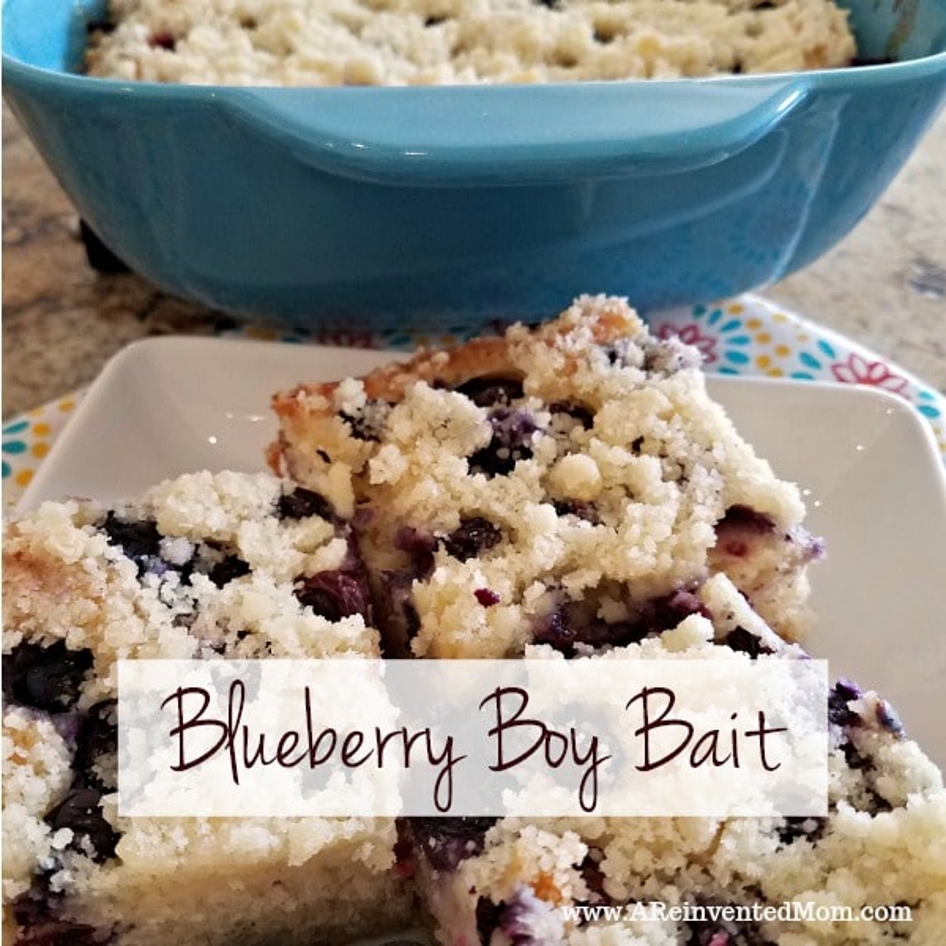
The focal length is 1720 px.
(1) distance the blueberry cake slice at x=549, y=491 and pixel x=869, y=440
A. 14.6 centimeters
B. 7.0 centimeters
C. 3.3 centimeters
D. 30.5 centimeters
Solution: B
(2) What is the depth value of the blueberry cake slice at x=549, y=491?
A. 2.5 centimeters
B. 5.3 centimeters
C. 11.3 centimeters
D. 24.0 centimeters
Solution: D
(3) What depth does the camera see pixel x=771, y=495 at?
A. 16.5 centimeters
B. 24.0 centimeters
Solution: B
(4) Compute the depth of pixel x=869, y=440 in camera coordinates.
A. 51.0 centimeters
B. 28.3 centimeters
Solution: B
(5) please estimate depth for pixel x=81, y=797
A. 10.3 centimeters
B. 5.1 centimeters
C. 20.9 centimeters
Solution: C
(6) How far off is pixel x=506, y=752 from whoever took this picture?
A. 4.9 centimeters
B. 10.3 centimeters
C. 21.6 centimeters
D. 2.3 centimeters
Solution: C
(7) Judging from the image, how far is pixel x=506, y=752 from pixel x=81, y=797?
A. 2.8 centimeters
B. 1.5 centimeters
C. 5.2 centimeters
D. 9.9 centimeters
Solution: C
